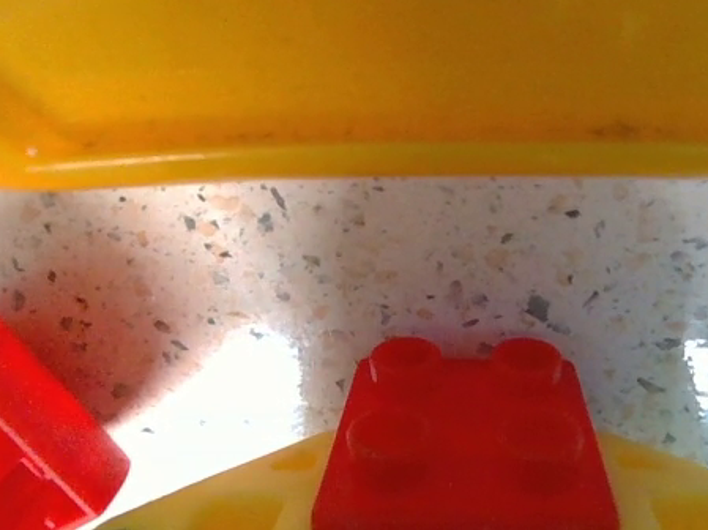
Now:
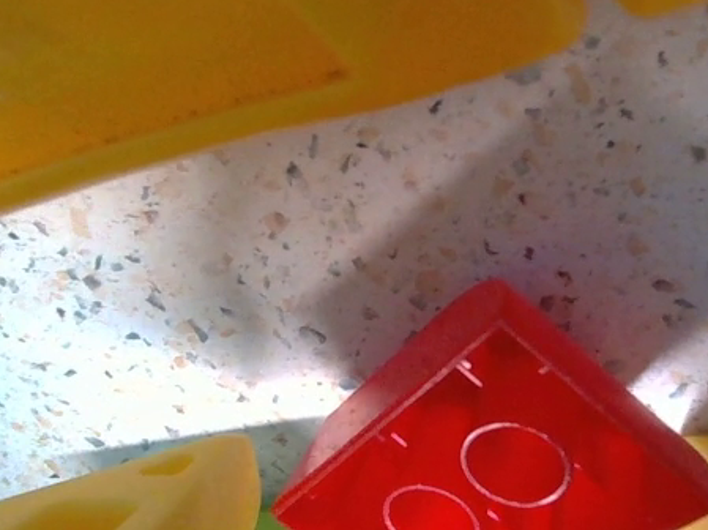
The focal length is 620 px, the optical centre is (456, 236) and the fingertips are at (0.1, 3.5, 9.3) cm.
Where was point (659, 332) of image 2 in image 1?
[159, 365]
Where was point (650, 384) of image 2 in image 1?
[152, 409]
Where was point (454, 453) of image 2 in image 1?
out of view
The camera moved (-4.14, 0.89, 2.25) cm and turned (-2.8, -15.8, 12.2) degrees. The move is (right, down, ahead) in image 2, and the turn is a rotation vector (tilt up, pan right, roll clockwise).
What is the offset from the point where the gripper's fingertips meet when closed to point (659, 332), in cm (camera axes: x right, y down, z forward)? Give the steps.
Match in image 1: (159, 365)
Lens distortion: small
Corrected for the turn = (159, 365) rotated by (2.8, 15.8, -12.2) degrees = (377, 362)
Shift in x = 377 − 659 = -282 px
Pixels from centre = 377 − 456 = -79 px
Depth = (focal length × move right − pixels from centre × move ahead) ÷ shift = (620 × (-4.14) − (-79) × 2.25) ÷ (-282) = (-2566.8 − (-177.75)) ÷ (-282) = -2389.05 ÷ (-282) = 8.5 cm
Right of the camera = (x − centre x) × depth ÷ focal length = (659 − 456) × 8.5 ÷ 620 = 2.8 cm
Down from the camera = (y − centre y) × depth ÷ focal length = (332 − 236) × 8.5 ÷ 620 = 1.3 cm
Offset = (right, down, depth) − fingertips = (2.8, 1.3, 8.5) − (0.1, 3.5, 9.3) = (2.7, -2.2, -0.8) cm
Between the fingers? no
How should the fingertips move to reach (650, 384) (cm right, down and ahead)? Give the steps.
Match in image 1: (152, 409)
Lens distortion: small
Corrected for the turn = (152, 409) rotated by (2.8, 15.8, -12.2) degrees = (380, 402)
Shift in x = 380 − 650 = -270 px
Pixels from centre = 380 − 456 = -76 px
Depth = (focal length × move right − pixels from centre × move ahead) ÷ shift = (620 × (-4.14) − (-76) × 2.25) ÷ (-270) = (-2566.8 − (-171)) ÷ (-270) = -2395.8 ÷ (-270) = 8.9 cm
Right of the camera = (x − centre x) × depth ÷ focal length = (650 − 456) × 8.9 ÷ 620 = 2.8 cm
Down from the camera = (y − centre y) × depth ÷ focal length = (384 − 236) × 8.9 ÷ 620 = 2.1 cm
Offset = (right, down, depth) − fingertips = (2.8, 2.1, 8.9) − (0.1, 3.5, 9.3) = (2.7, -1.4, -0.4) cm
Between the fingers? maybe
